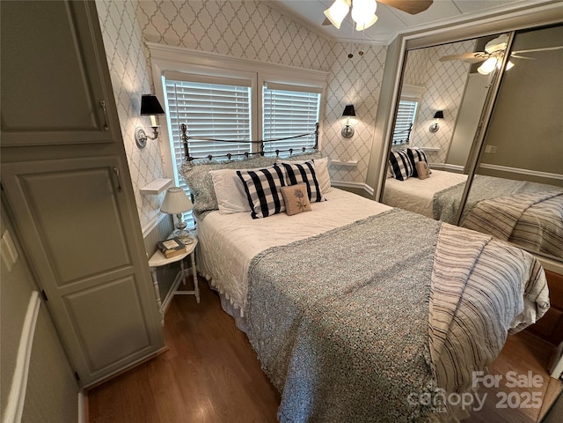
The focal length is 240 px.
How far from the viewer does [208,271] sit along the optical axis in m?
2.17

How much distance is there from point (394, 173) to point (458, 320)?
2202 mm

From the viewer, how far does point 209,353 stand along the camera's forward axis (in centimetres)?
177

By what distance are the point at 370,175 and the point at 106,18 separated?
2940mm

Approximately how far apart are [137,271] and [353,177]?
285 centimetres

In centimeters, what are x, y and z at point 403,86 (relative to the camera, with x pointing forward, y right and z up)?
(269, 135, 138)

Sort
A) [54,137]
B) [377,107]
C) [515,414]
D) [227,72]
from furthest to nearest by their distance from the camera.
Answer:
[377,107] > [227,72] > [515,414] > [54,137]

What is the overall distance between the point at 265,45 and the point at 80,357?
294cm

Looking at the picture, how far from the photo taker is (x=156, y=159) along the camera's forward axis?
210cm

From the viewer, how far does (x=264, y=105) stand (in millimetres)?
2697

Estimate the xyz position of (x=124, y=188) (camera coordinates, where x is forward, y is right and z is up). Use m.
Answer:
(1.29, -0.83, 0.12)

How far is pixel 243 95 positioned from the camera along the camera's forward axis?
250 centimetres

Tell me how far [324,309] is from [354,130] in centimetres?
270

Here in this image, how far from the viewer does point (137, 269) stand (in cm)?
147

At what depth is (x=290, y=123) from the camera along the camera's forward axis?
2977mm

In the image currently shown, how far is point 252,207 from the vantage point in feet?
6.97

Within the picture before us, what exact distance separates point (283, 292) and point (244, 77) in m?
2.15

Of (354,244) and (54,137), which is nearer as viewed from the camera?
(54,137)

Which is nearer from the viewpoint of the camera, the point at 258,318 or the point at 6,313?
the point at 6,313

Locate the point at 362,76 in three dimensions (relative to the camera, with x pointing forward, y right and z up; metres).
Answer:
(2.98, 1.00, 1.65)

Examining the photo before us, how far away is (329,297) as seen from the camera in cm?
114

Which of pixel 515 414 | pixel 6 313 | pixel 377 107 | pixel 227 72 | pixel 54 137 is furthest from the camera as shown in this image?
pixel 377 107
